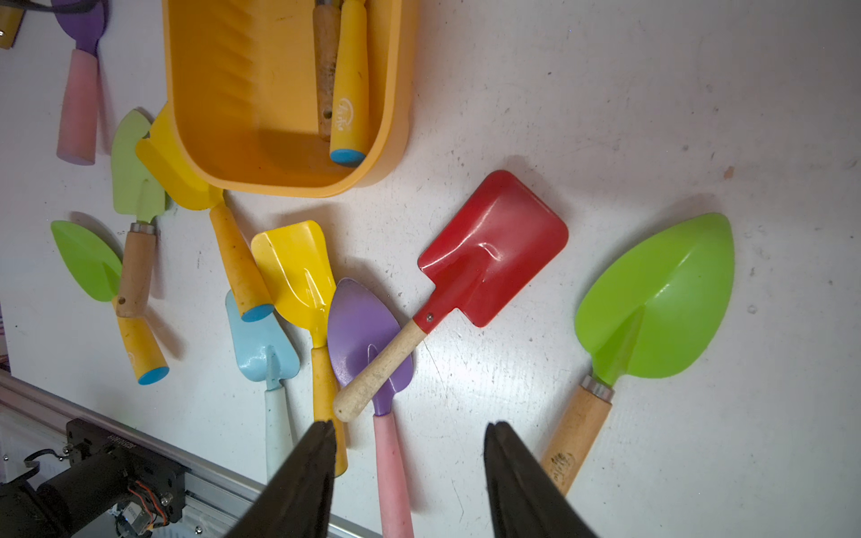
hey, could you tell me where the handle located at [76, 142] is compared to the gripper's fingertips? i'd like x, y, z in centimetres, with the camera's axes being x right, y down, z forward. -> (-32.8, -16.4, 19.4)
